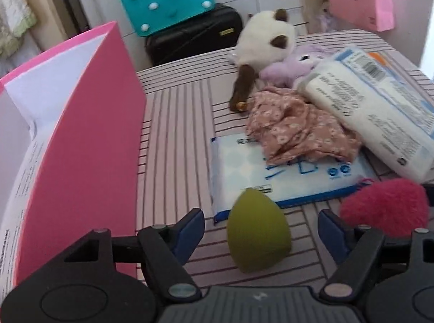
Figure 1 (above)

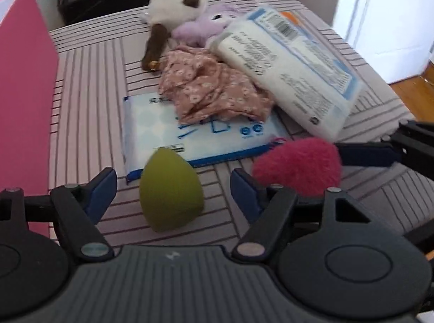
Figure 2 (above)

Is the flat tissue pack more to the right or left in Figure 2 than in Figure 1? Left
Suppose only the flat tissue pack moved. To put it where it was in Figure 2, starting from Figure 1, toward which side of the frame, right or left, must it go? Left
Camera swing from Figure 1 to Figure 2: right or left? Right
